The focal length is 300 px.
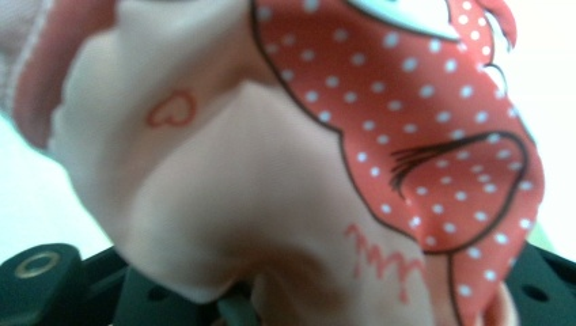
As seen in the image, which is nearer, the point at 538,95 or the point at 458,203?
the point at 458,203

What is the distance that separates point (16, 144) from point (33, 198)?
0.165ft

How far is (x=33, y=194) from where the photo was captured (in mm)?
233

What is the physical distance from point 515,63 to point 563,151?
9.8cm

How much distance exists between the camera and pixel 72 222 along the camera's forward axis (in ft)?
0.75

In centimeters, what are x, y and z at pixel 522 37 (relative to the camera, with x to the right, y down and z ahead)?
(24.7, -13.3, 30.9)

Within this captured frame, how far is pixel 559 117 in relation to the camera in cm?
28.4

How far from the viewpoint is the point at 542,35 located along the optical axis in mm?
311

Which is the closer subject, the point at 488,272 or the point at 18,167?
the point at 488,272

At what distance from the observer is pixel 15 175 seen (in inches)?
9.29

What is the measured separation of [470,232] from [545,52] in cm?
36.9

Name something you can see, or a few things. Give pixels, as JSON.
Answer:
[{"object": "cloth", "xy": [306, 163]}]

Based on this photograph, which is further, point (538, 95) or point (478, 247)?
point (538, 95)

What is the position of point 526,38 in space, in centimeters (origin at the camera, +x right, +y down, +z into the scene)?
(25.1, -13.2, 30.9)

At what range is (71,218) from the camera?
0.752 feet

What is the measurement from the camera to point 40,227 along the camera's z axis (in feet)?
0.74

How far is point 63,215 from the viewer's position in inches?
9.05
